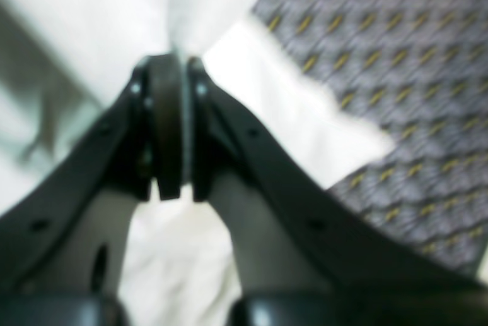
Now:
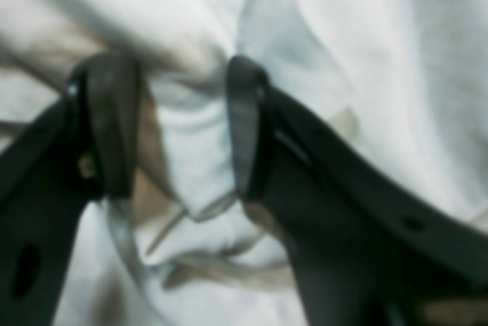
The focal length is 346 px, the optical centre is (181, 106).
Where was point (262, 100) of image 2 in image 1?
moved
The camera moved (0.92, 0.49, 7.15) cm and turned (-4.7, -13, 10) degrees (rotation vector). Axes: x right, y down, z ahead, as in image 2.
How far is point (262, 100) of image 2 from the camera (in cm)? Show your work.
Match in image 1: it moved, so can't triangulate
Depth ~ 8.6 cm
